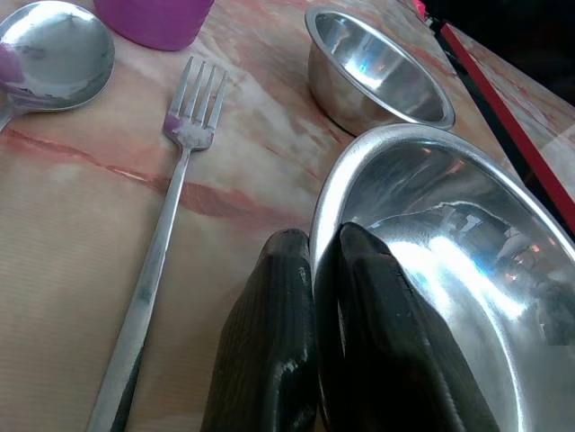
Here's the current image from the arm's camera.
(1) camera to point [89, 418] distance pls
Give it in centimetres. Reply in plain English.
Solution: Depth: 9.0 centimeters.
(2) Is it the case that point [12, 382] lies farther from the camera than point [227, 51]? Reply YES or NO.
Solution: NO
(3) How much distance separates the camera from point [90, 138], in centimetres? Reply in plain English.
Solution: 14.0 centimeters, roughly.
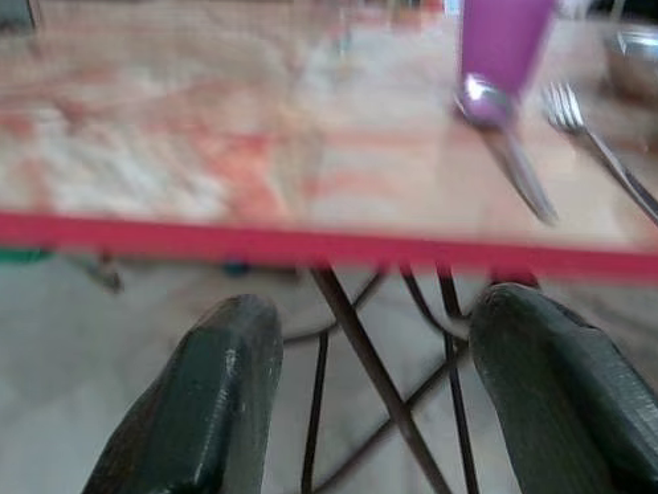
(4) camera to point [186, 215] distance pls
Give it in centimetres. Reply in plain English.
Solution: Depth: 25.1 centimeters.
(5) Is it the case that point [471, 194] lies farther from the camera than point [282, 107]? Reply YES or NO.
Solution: NO
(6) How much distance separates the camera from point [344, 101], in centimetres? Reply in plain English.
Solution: 42.3 centimeters, roughly.
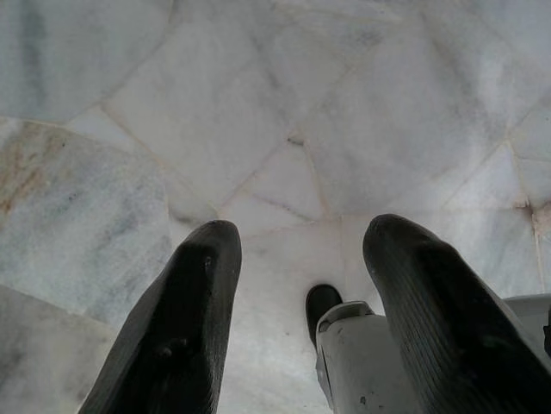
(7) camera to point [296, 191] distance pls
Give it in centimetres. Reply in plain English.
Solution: Depth: 67.9 centimeters.
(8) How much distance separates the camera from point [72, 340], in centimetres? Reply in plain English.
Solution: 65.7 centimeters, roughly.
